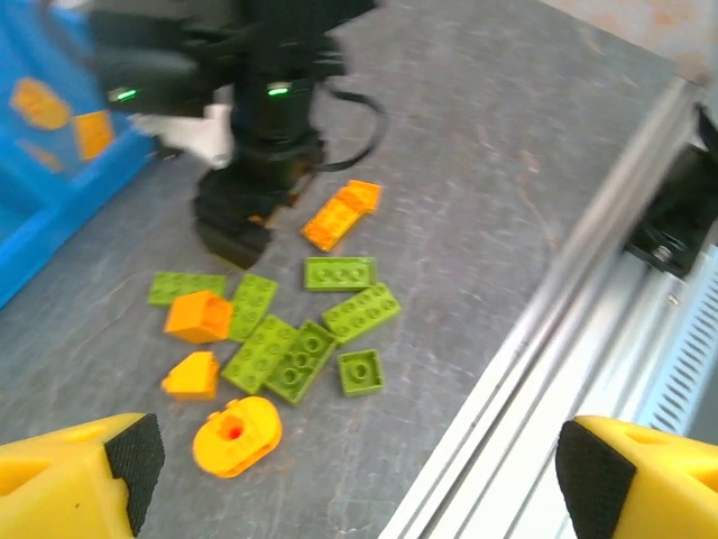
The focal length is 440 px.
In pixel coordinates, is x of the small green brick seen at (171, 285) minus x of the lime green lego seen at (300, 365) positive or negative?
Negative
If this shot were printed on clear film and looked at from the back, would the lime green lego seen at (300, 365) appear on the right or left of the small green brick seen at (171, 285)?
Left
